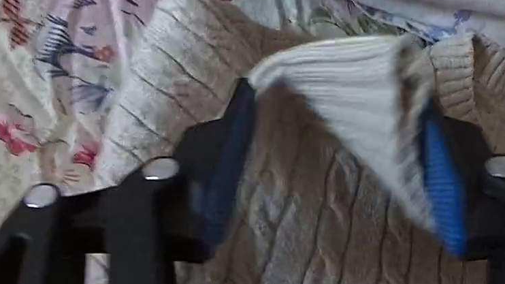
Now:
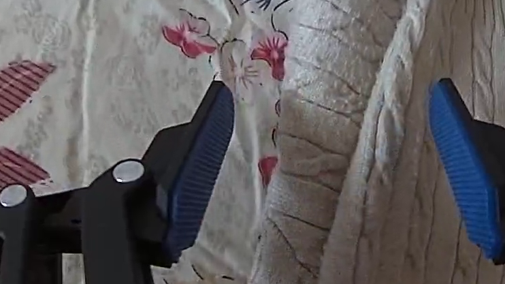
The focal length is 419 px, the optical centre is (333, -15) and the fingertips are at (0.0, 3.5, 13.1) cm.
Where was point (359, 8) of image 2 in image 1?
[166, 126]
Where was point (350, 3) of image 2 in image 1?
[156, 120]
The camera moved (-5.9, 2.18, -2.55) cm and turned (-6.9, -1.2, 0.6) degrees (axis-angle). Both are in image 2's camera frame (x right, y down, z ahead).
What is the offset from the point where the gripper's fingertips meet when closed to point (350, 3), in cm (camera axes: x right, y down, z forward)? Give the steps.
Same point in image 1: (156, 120)
Lens distortion: too large to triangulate
Estimated depth ≈ 15.0 cm
Right of the camera = (x - centre x) × depth / focal length = (350 - 333) × 15.0 / 419 = 0.6 cm
Down from the camera = (y - centre y) × depth / focal length = (3 - (-15)) × 15.0 / 419 = 0.6 cm
From the fingertips = (right, down, depth) - fingertips = (0.6, 0.6, 15.0) - (0.0, 3.5, 13.1) = (0.6, -2.9, 1.9) cm
Between the fingers? no
